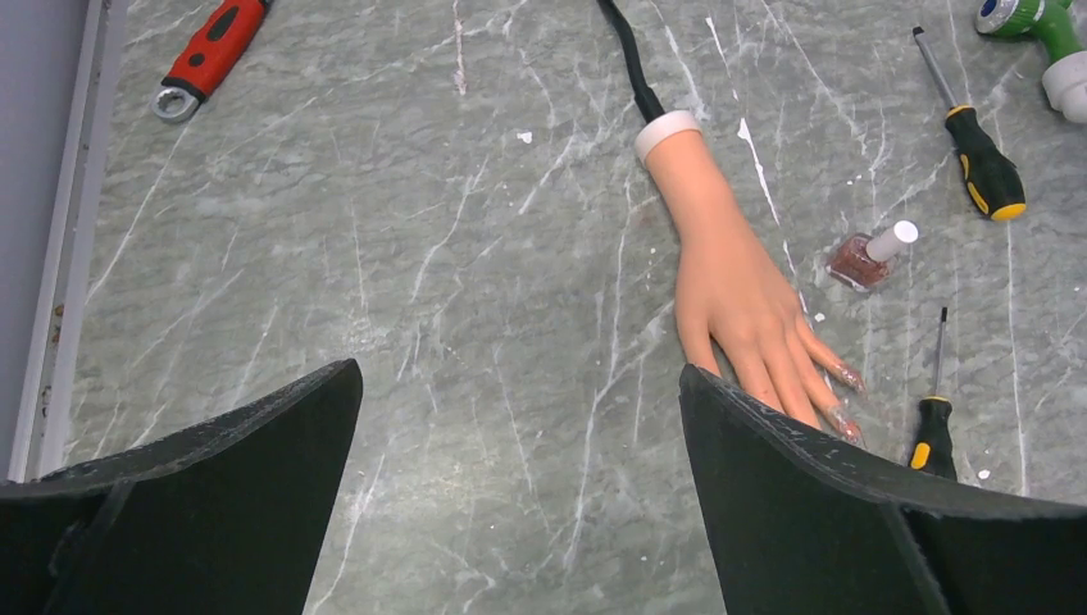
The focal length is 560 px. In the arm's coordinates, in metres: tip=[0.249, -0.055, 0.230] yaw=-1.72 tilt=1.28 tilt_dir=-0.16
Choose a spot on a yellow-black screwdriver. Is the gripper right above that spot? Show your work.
Yellow-black screwdriver: at (994, 185)
Where the gripper would land: (516, 468)
Gap right in the picture ~ 0.350 m
Gap up in the picture ~ 0.205 m
Picture right, in the arm's axes = (cos(yaw), sin(yaw)) = (cos(-1.72), sin(-1.72)) = (-0.149, -0.989)
Picture up, in the arm's axes = (-sin(yaw), cos(yaw)) = (0.989, -0.149)
Move = gap right * picture right + gap up * picture up = 0.350 * (-0.149, -0.989) + 0.205 * (0.989, -0.149) = (0.151, -0.377) m
New position = tip + move = (0.249, -0.055) + (0.151, -0.377) = (0.400, -0.432) m
Length of the move = sqrt(0.151**2 + (-0.377)**2) = 0.406 m
Lined up (within 0.02 m)? 0.406 >= 0.02, so no
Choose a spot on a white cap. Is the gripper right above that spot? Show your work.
White cap: at (896, 237)
Where the gripper would land: (516, 468)
Gap right in the picture ~ 0.235 m
Gap up in the picture ~ 0.136 m
Picture right, in the arm's axes = (cos(yaw), sin(yaw)) = (cos(-1.72), sin(-1.72)) = (-0.149, -0.989)
Picture up, in the arm's axes = (-sin(yaw), cos(yaw)) = (0.989, -0.149)
Move = gap right * picture right + gap up * picture up = 0.235 * (-0.149, -0.989) + 0.136 * (0.989, -0.149) = (0.099, -0.253) m
New position = tip + move = (0.249, -0.055) + (0.099, -0.253) = (0.348, -0.308) m
Length of the move = sqrt(0.099**2 + (-0.253)**2) = 0.272 m
Lined up (within 0.02 m)? 0.272 >= 0.02, so no
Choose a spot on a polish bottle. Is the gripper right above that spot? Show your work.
Polish bottle: at (862, 262)
Where the gripper would land: (516, 468)
Gap right in the picture ~ 0.237 m
Gap up in the picture ~ 0.140 m
Picture right, in the arm's axes = (cos(yaw), sin(yaw)) = (cos(-1.72), sin(-1.72)) = (-0.149, -0.989)
Picture up, in the arm's axes = (-sin(yaw), cos(yaw)) = (0.989, -0.149)
Move = gap right * picture right + gap up * picture up = 0.237 * (-0.149, -0.989) + 0.140 * (0.989, -0.149) = (0.103, -0.255) m
New position = tip + move = (0.249, -0.055) + (0.103, -0.255) = (0.352, -0.310) m
Length of the move = sqrt(0.103**2 + (-0.255)**2) = 0.275 m
Lined up (within 0.02 m)? 0.275 >= 0.02, so no
